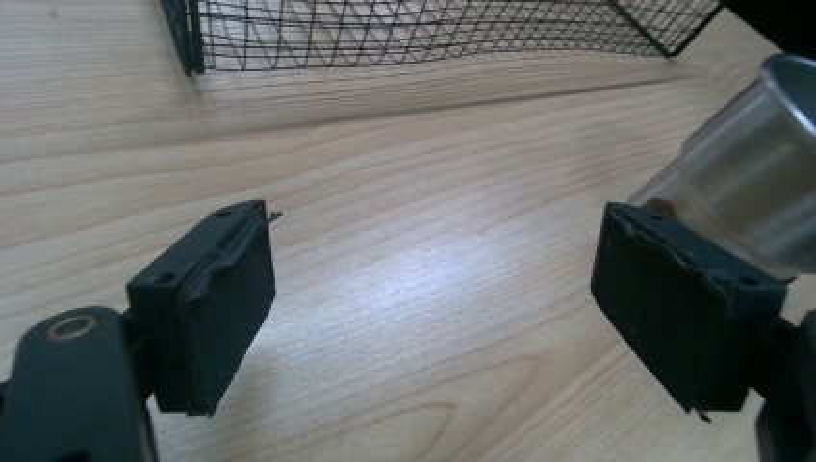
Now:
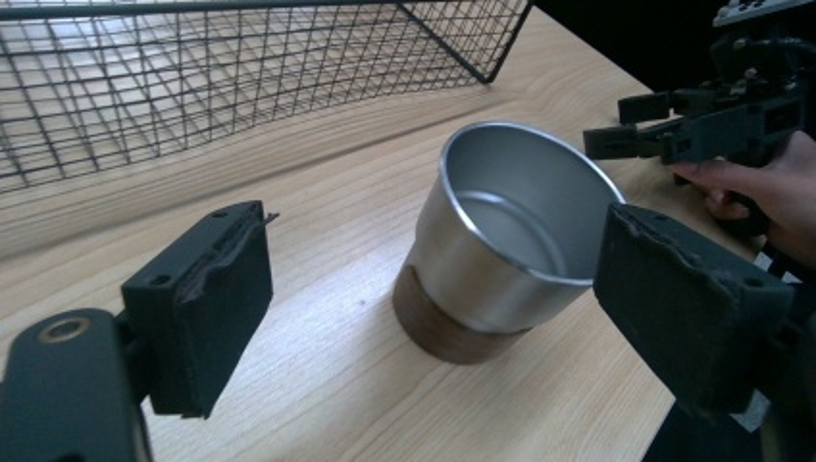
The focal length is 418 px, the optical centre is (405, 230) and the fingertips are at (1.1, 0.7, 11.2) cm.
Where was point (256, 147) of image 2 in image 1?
[473, 74]
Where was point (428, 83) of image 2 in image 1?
[615, 47]
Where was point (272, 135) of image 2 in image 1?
[484, 67]
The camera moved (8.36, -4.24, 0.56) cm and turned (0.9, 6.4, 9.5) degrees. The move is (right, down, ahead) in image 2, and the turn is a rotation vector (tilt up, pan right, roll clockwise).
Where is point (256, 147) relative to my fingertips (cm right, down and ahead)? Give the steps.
Same point in image 1: (473, 74)
Lens distortion: small
Without the rotation = (473, 74) rotated by (-0.9, -6.4, -9.5) degrees = (400, 78)
Shift in x = 400 − 256 = 144 px
Pixels from centre = 400 − 405 = -5 px
Depth = (focal length × move right − pixels from centre × move ahead) / shift = (418 × 8.36 − (-5) × 0.56) / 144 = (3494.48 − (-2.8)) / 144 = 3497.28 / 144 = 24.3 cm
Right of the camera = (x − centre x) × depth / focal length = (256 − 405) × 24.3 / 418 = -8.7 cm
Down from the camera = (y − centre y) × depth / focal length = (147 − 230) × 24.3 / 418 = -4.8 cm
Offset = (right, down, depth) − fingertips = (-8.7, -4.8, 24.3) − (1.1, 0.7, 11.2) = (-9.8, -5.5, 13.1) cm
Would closing now pinch that exact spot? no
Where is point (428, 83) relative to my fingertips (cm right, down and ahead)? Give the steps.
Same point in image 1: (615, 47)
Lens distortion: small
Without the rotation = (615, 47) rotated by (-0.9, -6.4, -9.5) degrees = (528, 36)
Shift in x = 528 − 428 = 100 px
Pixels from centre = 528 − 405 = 123 px
Depth = (focal length × move right − pixels from centre × move ahead) / shift = (418 × 8.36 − 123 × 0.56) / 100 = (3494.48 − 68.88) / 100 = 3425.6 / 100 = 34.3 cm
Right of the camera = (x − centre x) × depth / focal length = (428 − 405) × 34.3 / 418 = 1.9 cm
Down from the camera = (y − centre y) × depth / focal length = (83 − 230) × 34.3 / 418 = -12.1 cm
Offset = (right, down, depth) − fingertips = (1.9, -12.1, 34.3) − (1.1, 0.7, 11.2) = (0.8, -12.8, 23.1) cm
Would closing now pinch that exact spot? no
